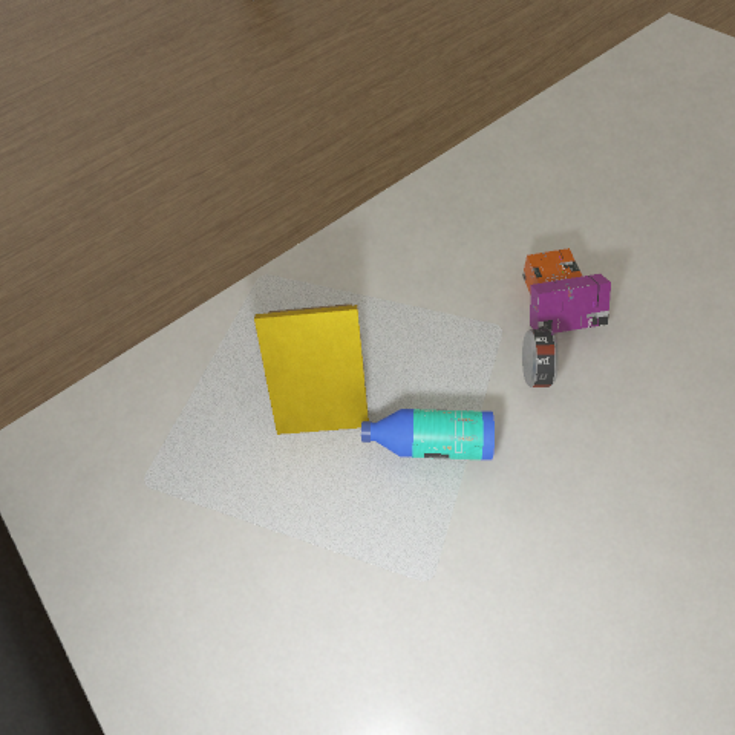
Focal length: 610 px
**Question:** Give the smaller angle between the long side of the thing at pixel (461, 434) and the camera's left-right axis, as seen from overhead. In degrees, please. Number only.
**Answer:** 4

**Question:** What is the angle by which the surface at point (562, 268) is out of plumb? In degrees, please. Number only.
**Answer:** 90

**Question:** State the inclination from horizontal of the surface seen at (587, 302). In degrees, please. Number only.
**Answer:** 64

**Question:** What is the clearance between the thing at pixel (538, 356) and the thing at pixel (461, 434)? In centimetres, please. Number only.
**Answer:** 7.9

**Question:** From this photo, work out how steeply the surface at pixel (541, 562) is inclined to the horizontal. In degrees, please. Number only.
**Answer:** 0

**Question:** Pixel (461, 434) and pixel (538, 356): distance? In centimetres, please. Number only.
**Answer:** 16.1

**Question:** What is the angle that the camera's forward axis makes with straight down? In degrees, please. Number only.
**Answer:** 34

